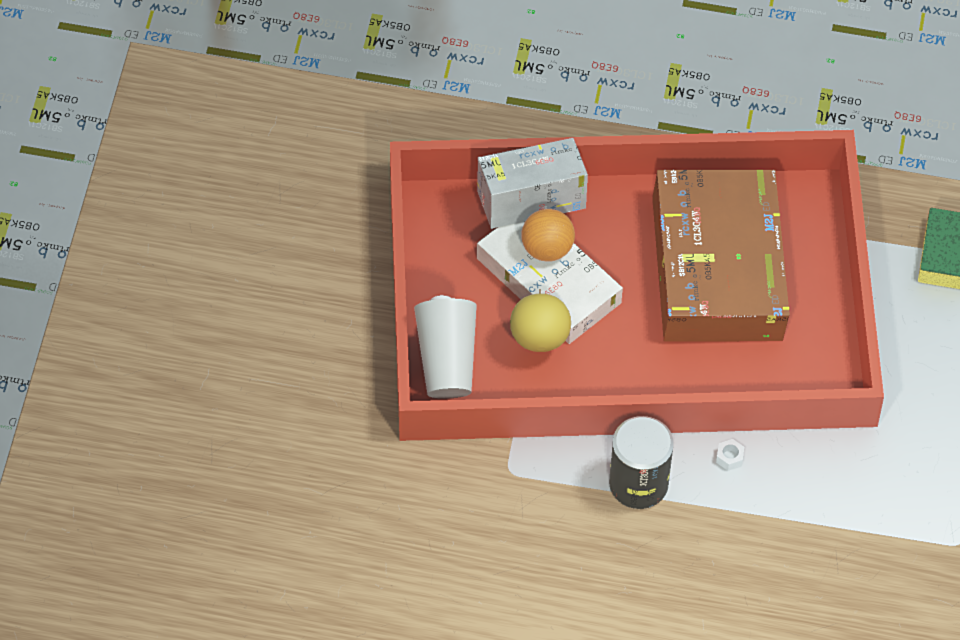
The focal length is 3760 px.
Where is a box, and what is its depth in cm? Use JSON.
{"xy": [531, 182], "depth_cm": 476.2}
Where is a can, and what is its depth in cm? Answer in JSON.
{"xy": [641, 462], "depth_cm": 455.6}
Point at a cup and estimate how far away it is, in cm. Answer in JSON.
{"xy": [447, 345], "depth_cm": 463.9}
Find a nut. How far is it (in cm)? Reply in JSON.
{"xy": [733, 448], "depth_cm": 468.5}
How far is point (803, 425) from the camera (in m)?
4.70
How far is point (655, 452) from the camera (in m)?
4.56
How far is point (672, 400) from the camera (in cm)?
464.2
